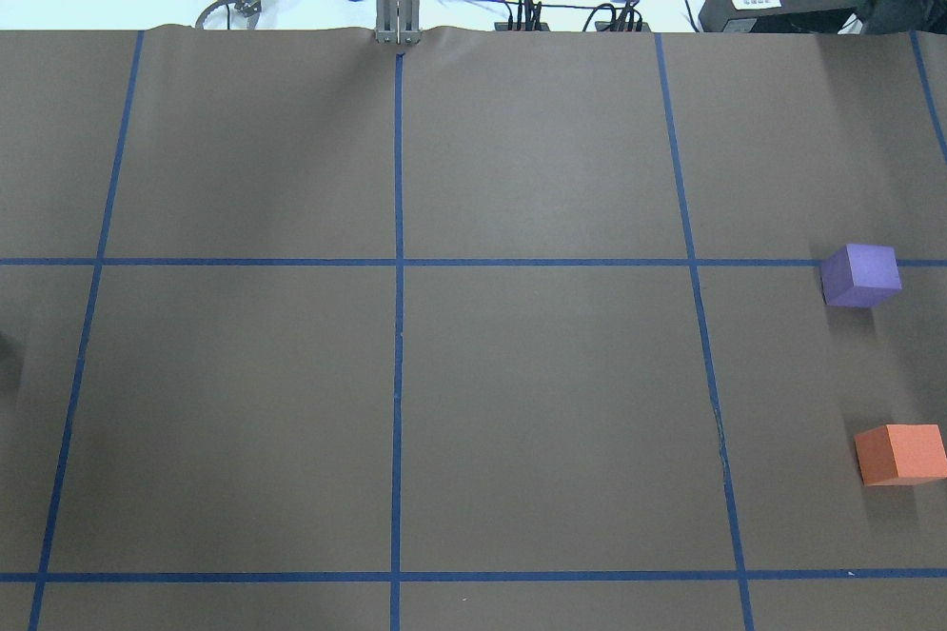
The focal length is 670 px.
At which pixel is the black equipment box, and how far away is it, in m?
(716, 16), 1.142 m
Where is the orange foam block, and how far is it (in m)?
(899, 454), 0.755 m
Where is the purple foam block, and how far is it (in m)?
(853, 275), 0.836 m
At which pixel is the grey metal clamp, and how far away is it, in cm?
(249, 9), 117.5 cm
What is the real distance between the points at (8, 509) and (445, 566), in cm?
51.5
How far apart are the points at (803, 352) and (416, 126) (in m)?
0.61
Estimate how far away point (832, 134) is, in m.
0.98
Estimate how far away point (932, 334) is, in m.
0.87
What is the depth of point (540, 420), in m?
0.82
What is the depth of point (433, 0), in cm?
119.9
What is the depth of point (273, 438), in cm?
81.7
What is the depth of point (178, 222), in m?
0.92
